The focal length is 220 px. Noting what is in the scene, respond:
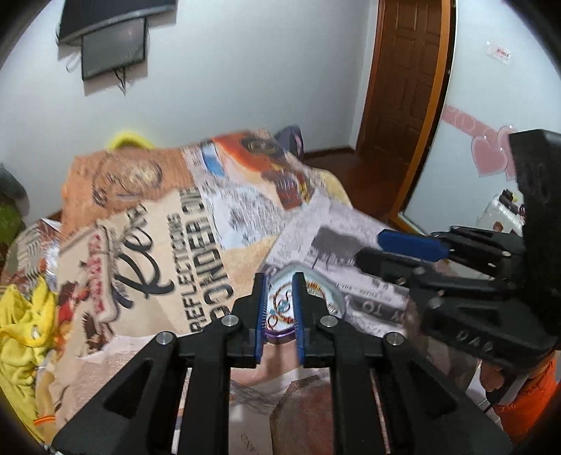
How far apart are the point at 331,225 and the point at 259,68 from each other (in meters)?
1.360

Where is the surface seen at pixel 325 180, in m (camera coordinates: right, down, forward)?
(0.128, -0.132, 0.604)

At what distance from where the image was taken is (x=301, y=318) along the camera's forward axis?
0.269 feet

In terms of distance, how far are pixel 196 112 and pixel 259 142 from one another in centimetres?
76.1

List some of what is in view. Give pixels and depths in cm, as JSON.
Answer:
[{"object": "wooden door", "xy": [403, 88], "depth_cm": 134.5}, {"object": "box", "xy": [281, 334], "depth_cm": 19.9}]

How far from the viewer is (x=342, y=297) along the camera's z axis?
0.223 metres

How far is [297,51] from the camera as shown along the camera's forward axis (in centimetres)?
120.4

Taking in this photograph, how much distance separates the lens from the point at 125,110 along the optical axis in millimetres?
882

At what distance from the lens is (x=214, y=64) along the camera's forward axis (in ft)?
3.308

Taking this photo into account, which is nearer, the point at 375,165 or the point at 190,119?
the point at 190,119

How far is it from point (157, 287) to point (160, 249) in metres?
0.068

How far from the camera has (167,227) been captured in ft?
1.066

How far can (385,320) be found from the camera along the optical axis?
0.733ft

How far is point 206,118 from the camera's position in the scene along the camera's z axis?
1226 millimetres

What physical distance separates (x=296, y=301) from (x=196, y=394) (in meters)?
0.061

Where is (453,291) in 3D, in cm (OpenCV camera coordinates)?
(8.8, 3.4, 8.0)

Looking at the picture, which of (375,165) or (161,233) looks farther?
(375,165)

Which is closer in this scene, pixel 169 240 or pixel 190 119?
pixel 169 240
